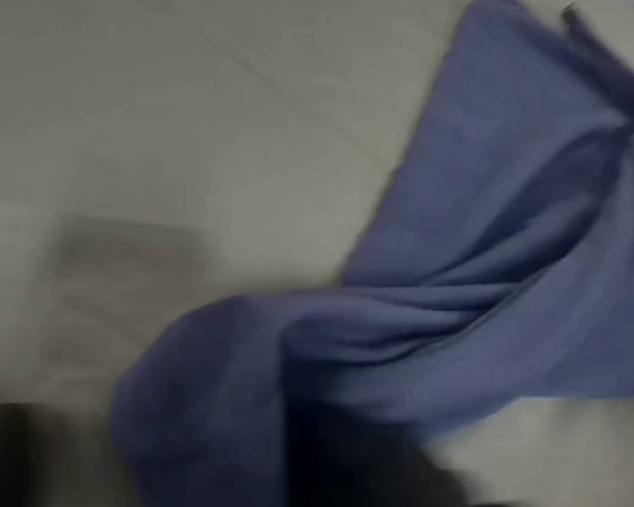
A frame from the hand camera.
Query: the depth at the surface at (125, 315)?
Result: The surface at (125, 315) sits about 11.3cm away.
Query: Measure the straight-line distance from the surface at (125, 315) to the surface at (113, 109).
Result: Roughly 7.6cm in a straight line.
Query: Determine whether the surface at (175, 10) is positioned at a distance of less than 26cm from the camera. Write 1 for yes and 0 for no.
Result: 1
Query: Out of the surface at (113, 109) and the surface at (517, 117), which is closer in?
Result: The closer one is the surface at (113, 109).
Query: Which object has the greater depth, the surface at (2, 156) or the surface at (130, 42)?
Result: The surface at (130, 42), it's more distant.
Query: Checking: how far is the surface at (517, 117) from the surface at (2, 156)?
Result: Roughly 22.0cm in a straight line.
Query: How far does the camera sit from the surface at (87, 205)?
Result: The depth is 12.3cm.
